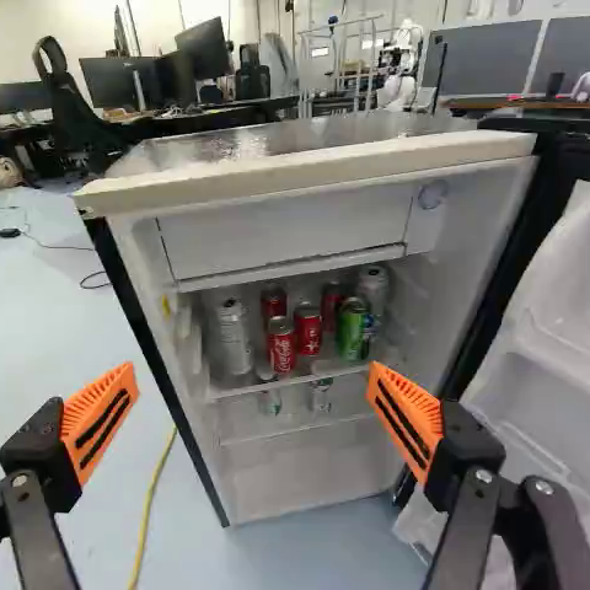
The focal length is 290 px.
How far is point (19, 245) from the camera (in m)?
2.52
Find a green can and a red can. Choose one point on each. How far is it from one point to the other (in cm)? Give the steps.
Green can: pixel (354, 312), depth ≈ 52.4 cm
Red can: pixel (280, 326), depth ≈ 54.2 cm
Offset across the image ≈ 13.2 cm
Depth offset = 54.2 − 52.4 = 1.8 cm
Distance = √(offset across the image² + depth offset²) = √(13.2² + 1.8²) = 13.3 cm
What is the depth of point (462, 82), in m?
2.50
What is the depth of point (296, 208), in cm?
35.8
